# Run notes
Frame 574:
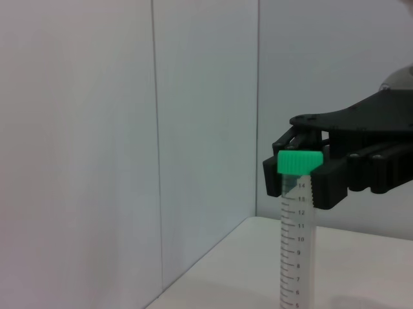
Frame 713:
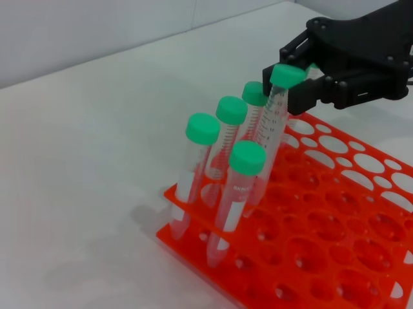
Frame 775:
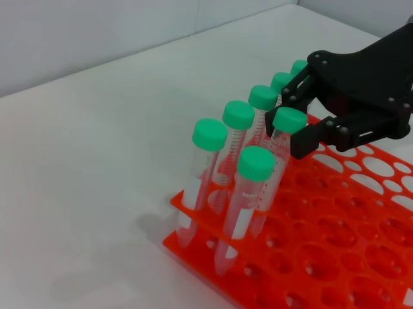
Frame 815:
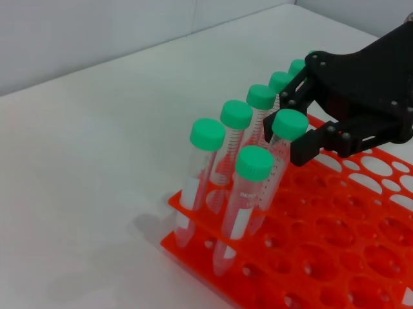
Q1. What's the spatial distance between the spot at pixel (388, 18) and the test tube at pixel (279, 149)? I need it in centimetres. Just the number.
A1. 70.4

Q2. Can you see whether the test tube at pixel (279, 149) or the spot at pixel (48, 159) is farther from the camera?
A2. spot at pixel (48, 159)

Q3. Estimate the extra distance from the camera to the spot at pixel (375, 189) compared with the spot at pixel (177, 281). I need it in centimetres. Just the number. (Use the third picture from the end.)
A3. 6.3

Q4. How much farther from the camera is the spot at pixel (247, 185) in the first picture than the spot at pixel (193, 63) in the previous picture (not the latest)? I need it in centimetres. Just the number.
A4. 28.4

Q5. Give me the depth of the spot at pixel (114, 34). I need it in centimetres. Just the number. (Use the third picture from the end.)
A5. 52.0

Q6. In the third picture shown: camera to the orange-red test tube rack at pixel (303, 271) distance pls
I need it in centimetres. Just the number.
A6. 24.7

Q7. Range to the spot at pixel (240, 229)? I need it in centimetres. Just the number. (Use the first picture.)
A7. 82.1

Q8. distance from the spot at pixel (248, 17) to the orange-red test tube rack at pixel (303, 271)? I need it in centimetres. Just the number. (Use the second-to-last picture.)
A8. 62.1

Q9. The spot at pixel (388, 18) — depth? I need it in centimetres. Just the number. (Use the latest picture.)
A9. 81.1

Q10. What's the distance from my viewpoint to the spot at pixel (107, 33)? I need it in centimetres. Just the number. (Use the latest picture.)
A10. 49.9

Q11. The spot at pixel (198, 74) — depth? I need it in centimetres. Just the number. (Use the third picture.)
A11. 54.2

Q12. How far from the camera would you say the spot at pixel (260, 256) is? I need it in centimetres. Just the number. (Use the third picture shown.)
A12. 24.9

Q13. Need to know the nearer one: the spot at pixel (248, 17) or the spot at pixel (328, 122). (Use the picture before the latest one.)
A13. spot at pixel (328, 122)

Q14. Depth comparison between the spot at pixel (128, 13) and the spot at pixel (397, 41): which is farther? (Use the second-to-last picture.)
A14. spot at pixel (128, 13)

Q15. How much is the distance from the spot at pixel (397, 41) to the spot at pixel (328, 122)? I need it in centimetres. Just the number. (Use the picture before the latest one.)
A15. 8.2

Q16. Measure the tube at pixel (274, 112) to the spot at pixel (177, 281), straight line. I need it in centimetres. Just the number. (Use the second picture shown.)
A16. 13.9

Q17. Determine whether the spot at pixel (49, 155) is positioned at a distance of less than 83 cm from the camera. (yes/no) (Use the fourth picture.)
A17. yes

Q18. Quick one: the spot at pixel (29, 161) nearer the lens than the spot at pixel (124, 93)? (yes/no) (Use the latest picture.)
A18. yes

